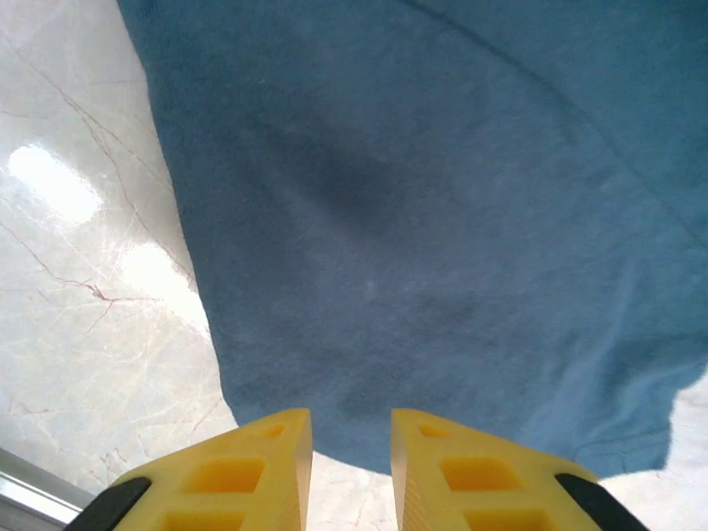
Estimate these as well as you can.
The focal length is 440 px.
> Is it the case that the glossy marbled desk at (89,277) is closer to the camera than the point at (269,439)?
No.
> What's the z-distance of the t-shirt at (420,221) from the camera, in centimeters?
~12.3 centimeters.
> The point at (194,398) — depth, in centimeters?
~13.0 centimeters.
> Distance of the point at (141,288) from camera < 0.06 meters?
No.
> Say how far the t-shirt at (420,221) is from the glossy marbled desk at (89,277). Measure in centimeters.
~8.8 centimeters.
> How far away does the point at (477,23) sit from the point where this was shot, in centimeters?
~10.5 centimeters.
